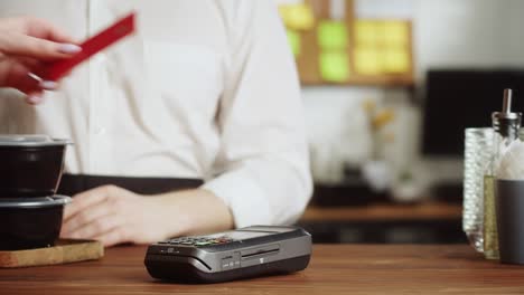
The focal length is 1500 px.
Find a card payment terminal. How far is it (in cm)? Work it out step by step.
Position in the image: (230, 255)
Endpoints: (144, 263), (310, 246)
Apparent size = √((310 - 144)² + (263 - 246)²) = 167 px
Actual size ≈ 13.4 cm
Distance = focal length × actual size / apparent size = 1500 × 13.4 / 167 = 120.4 cm
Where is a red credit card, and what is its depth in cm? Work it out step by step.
Position in the image: (91, 48)
Endpoints: (44, 78), (133, 19)
Apparent size = √((133 - 44)² + (78 - 19)²) = 107 px
Actual size ≈ 9.2 cm
Distance = focal length × actual size / apparent size = 1500 × 9.2 / 107 = 129.0 cm
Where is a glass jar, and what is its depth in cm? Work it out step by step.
Position in the image: (476, 182)
Endpoints: (473, 246), (479, 127)
Apparent size = √((479 - 473)² + (246 - 127)²) = 119 px
Actual size ≈ 11.0 cm
Distance = focal length × actual size / apparent size = 1500 × 11.0 / 119 = 138.7 cm
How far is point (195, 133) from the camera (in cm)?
165.8
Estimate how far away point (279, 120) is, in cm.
166.1
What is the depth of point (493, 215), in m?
1.343
